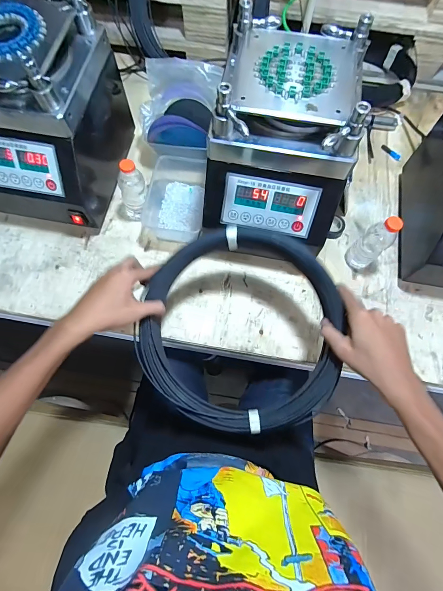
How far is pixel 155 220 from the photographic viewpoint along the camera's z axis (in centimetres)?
66.1

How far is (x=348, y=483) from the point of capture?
0.62 metres

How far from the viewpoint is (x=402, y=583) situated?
21.86 inches

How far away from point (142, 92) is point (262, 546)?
0.93 meters

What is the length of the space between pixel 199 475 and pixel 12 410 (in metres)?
0.23

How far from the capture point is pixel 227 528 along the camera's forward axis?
303 mm

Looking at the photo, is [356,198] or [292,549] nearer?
[292,549]

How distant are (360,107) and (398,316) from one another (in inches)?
15.41

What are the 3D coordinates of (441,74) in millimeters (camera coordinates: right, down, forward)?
(629, -634, 880)

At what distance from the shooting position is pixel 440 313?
1.965ft

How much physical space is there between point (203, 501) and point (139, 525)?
0.07 meters

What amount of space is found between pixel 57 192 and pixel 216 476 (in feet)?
1.73

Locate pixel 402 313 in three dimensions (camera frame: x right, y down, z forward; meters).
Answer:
(0.352, 0.035, 0.597)

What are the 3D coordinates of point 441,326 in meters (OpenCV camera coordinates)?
(0.424, 0.059, 0.593)

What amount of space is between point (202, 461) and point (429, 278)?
540 mm

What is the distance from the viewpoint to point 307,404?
0.42 m

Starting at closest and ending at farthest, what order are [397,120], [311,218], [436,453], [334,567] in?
[334,567], [436,453], [311,218], [397,120]

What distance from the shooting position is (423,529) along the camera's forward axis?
0.57 m

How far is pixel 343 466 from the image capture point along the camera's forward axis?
0.63 meters

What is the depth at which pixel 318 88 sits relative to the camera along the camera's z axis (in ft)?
1.39

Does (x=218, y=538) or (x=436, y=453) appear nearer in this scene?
(x=218, y=538)

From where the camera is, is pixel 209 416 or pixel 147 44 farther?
pixel 147 44

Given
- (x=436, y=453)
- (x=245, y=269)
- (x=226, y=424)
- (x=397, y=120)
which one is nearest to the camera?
(x=436, y=453)
